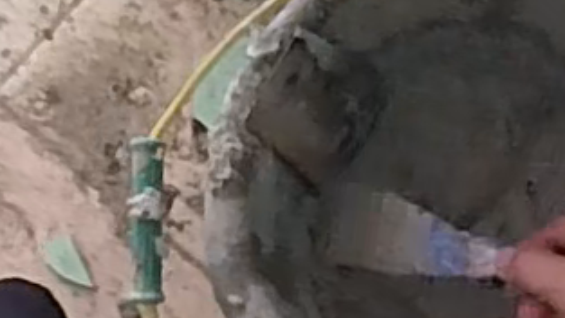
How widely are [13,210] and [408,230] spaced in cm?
28.5

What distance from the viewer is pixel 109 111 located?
71.6 cm

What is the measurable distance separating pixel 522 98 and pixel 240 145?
0.242 m

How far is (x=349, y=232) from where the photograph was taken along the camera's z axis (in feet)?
1.970

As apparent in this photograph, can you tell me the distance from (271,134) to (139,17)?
228 millimetres

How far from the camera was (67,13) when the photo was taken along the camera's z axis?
71.8 centimetres

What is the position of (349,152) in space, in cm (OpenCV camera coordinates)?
(4.4, -0.4, 65.6)

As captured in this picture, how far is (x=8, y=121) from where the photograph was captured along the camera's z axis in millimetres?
711

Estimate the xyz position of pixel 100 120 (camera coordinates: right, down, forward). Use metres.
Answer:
(-0.122, -0.026, 0.715)

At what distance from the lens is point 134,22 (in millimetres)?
721

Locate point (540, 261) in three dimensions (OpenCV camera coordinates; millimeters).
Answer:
(121, 48, 463)

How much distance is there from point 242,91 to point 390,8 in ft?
0.337

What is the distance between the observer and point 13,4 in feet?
2.361

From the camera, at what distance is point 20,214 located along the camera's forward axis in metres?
0.705

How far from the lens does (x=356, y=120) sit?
64.2 cm

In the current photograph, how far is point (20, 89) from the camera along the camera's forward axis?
2.333 ft
